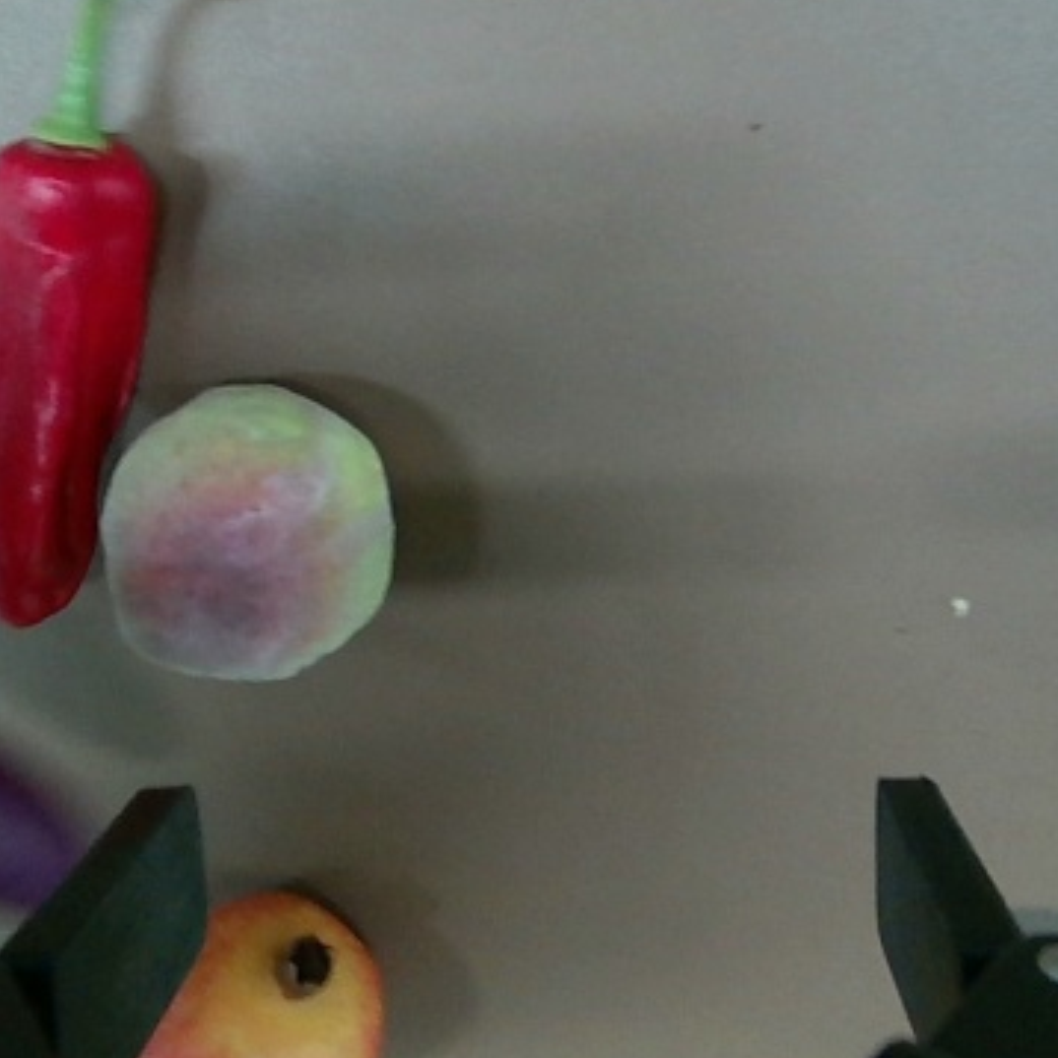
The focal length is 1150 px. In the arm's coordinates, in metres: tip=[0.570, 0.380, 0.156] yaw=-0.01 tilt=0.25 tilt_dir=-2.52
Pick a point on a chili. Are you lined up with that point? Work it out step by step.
Chili: at (57, 382)
Spot straight below the gripper: (682, 461)
Error right in the picture ≈ -0.158 m
Error up in the picture ≈ 0.026 m
Picture right, in the arm's axes = (cos(yaw), sin(yaw)) = (cos(-0.01), sin(-0.01)) = (1.000, -0.010)
Picture up, in the arm's axes = (-sin(yaw), cos(yaw)) = (0.010, 1.000)
Move = error right × picture right + error up × picture up = -0.158 × (1.000, -0.010) + 0.026 × (0.010, 1.000) = (-0.158, 0.028) m
Target = tip + move = (0.570, 0.380) + (-0.158, 0.028) = (0.412, 0.408) m
Length of the move = √((-0.158)² + 0.028²) = 0.160 m
Lined up (within 0.02 m)? 0.160 ≥ 0.02, so no
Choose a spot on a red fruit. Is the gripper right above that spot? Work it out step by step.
Red fruit: at (270, 1000)
Spot straight below the gripper: (682, 461)
Error right in the picture ≈ -0.113 m
Error up in the picture ≈ -0.155 m
Picture right, in the arm's axes = (cos(yaw), sin(yaw)) = (cos(-0.01), sin(-0.01)) = (1.000, -0.010)
Picture up, in the arm's axes = (-sin(yaw), cos(yaw)) = (0.010, 1.000)
Move = error right × picture right + error up × picture up = -0.113 × (1.000, -0.010) + (-0.155) × (0.010, 1.000) = (-0.115, -0.154) m
Target = tip + move = (0.570, 0.380) + (-0.115, -0.154) = (0.455, 0.226) m
Length of the move = √((-0.115)² + (-0.154)²) = 0.192 m
Lined up (within 0.02 m)? 0.192 ≥ 0.02, so no
